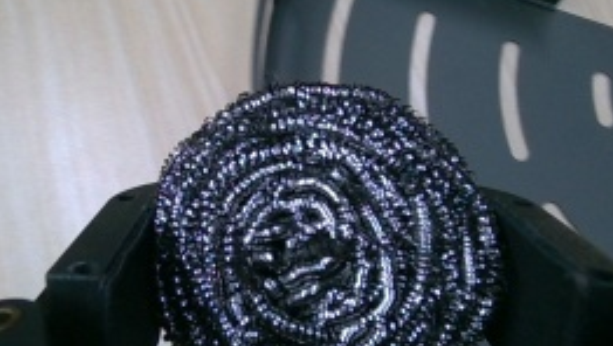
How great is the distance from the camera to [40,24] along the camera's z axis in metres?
0.25

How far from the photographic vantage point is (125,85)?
243mm

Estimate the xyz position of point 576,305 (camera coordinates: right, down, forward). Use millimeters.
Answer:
(34, 17, 66)

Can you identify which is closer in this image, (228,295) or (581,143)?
(228,295)

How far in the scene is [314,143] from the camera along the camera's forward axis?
7.4 centimetres

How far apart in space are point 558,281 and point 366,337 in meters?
0.03

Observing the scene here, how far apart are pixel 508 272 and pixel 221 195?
0.152ft

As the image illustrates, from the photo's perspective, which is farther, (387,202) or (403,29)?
(403,29)

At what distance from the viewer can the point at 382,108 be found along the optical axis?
7.5 centimetres

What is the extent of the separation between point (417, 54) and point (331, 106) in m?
0.18

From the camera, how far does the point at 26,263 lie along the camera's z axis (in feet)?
0.74

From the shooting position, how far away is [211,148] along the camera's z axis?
0.07m

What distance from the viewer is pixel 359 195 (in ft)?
0.24

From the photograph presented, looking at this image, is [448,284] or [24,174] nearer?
[448,284]

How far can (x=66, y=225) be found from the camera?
0.23 m

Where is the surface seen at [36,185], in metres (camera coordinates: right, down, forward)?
(-0.129, 0.006, 0.233)

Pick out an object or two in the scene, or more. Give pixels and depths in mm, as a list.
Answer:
- steel scourer (328,260): 70 mm
